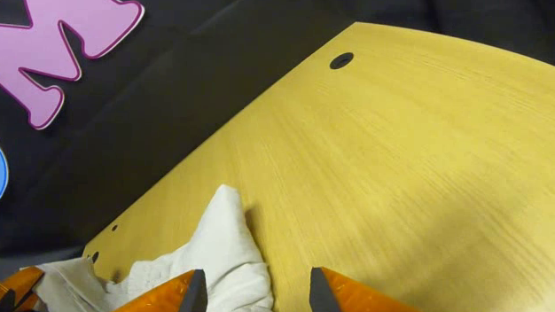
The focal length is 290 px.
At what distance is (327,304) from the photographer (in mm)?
106

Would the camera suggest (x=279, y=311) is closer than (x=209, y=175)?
Yes

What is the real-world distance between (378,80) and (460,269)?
1.112ft

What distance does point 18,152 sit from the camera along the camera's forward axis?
0.474 metres

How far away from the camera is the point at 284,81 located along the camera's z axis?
655mm

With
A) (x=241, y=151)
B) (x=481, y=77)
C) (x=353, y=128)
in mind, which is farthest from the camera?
(x=241, y=151)

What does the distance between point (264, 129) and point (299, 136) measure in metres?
0.112

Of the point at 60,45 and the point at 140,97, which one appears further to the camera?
the point at 140,97

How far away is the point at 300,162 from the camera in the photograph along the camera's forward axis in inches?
15.76

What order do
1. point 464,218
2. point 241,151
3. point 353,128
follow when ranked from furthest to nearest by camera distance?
point 241,151
point 353,128
point 464,218

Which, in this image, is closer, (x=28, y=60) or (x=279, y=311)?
(x=279, y=311)

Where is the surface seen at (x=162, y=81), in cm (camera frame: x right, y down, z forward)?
(-24.5, -18.4, 55.8)

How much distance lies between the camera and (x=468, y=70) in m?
0.298

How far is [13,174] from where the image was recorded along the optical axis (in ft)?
1.622

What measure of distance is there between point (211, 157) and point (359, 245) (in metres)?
0.438

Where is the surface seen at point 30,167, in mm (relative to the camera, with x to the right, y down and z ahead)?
(-615, 38, 514)

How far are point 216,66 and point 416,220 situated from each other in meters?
0.530

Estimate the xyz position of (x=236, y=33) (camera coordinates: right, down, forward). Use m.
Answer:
(-0.084, -0.302, 0.559)

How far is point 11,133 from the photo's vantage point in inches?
17.28

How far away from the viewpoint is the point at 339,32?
656mm

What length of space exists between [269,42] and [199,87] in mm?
201

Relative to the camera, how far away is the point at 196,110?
639 mm

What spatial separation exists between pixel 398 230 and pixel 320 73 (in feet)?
1.402
